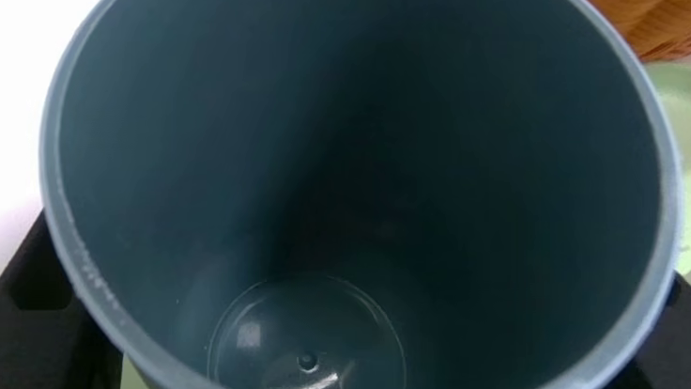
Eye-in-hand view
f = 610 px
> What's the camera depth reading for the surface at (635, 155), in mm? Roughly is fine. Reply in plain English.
I'd estimate 75 millimeters.
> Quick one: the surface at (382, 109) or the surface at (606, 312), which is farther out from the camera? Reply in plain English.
The surface at (382, 109) lies farther out.
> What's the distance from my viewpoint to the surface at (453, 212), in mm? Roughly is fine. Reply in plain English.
It's about 118 millimeters away.
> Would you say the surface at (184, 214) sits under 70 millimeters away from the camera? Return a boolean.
false
